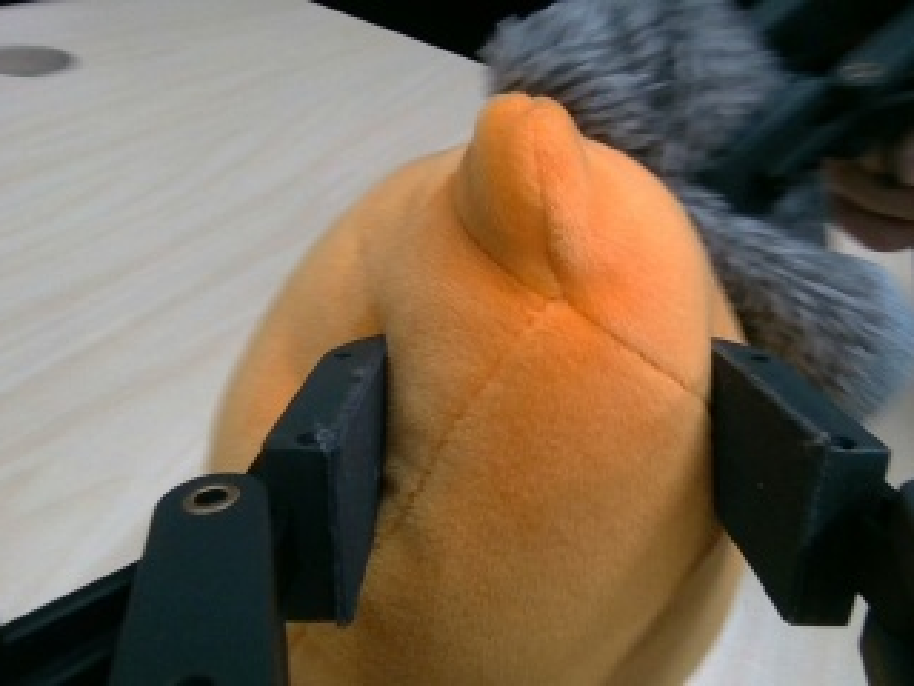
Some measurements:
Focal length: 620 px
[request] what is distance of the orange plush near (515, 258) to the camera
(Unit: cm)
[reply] 8.5cm or so.
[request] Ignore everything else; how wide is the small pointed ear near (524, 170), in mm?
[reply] roughly 19mm
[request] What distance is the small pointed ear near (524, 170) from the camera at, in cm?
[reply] Looks like 8.3cm.
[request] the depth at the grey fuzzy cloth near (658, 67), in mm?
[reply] About 124mm.
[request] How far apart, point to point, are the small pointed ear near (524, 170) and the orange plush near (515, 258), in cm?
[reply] Around 1.2cm.
